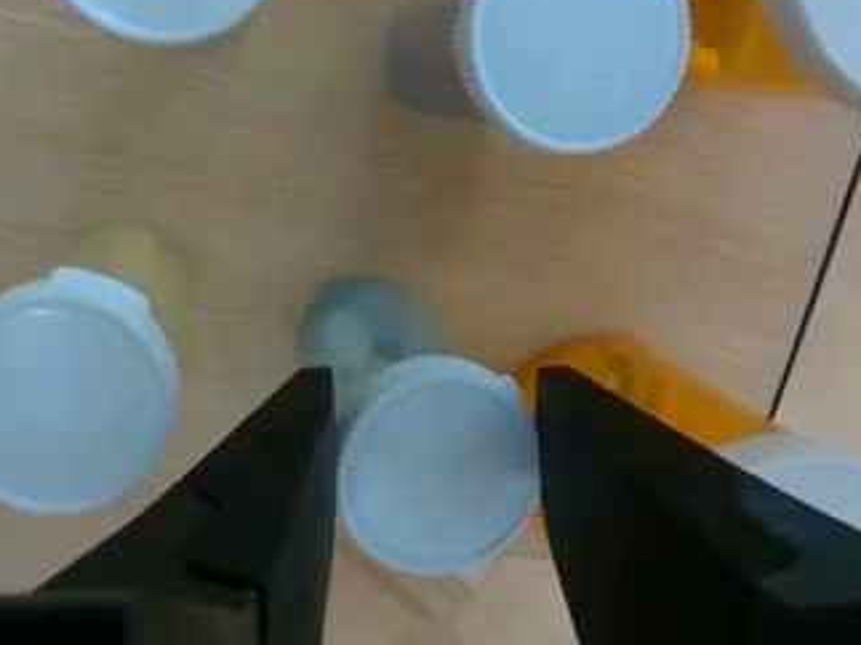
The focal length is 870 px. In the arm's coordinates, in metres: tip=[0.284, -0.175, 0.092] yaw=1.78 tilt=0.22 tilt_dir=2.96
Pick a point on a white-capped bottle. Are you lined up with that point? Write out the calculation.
White-capped bottle: at (435, 467)
Going straight down, the gripper lands at: (454, 412)
Error right in the picture ~ -0.003 m
Error up in the picture ~ -0.005 m
Picture right, in the arm's axes = (cos(yaw), sin(yaw)) = (cos(1.78), sin(1.78)) = (-0.208, 0.978)
Picture up, in the arm's axes = (-sin(yaw), cos(yaw)) = (-0.978, -0.208)
Move = error right * picture right + error up * picture up = -0.003 * (-0.208, 0.978) + (-0.005) * (-0.978, -0.208) = (0.006, -0.002) m
Target = tip + move = (0.284, -0.175) + (0.006, -0.002) = (0.290, -0.177) m
Distance to move = sqrt(0.006**2 + (-0.002)**2) = 0.006 m
Lined up (within 0.02 m)? 0.006 < 0.02, so yes
